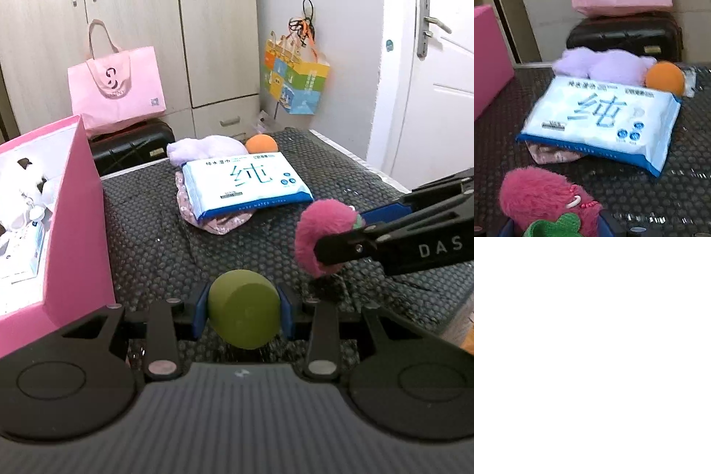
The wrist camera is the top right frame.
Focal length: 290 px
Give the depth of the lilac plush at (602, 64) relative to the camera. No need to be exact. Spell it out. Thirty centimetres.
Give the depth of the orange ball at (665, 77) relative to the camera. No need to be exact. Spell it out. Twenty-seven centimetres.
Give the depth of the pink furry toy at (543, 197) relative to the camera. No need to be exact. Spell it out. Thirteen centimetres.
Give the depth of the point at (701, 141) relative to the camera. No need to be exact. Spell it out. Twenty-four centimetres.
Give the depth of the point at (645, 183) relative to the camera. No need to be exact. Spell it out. Twenty-two centimetres.
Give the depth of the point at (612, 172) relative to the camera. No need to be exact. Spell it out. Twenty-three centimetres.
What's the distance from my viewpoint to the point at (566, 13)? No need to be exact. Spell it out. One hundred seven centimetres.
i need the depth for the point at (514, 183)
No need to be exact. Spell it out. Fourteen centimetres.
